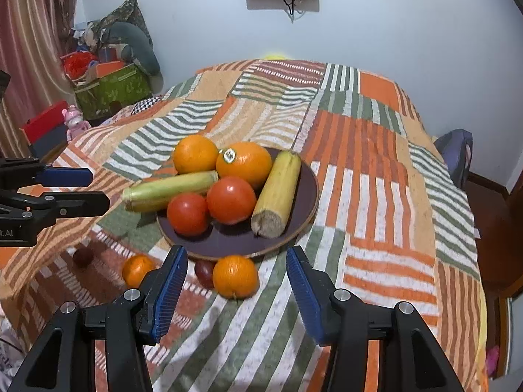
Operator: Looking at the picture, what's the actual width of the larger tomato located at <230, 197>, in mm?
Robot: Best guess: 48 millimeters.
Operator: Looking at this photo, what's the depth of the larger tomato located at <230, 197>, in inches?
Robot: It's roughly 8.5 inches from the lens.
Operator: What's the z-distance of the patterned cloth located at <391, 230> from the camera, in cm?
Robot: 20.7 centimeters or so.
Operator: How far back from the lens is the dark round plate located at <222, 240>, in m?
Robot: That's 0.229 meters.
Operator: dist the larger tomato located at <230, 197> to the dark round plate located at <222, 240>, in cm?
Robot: They're about 4.7 centimeters apart.
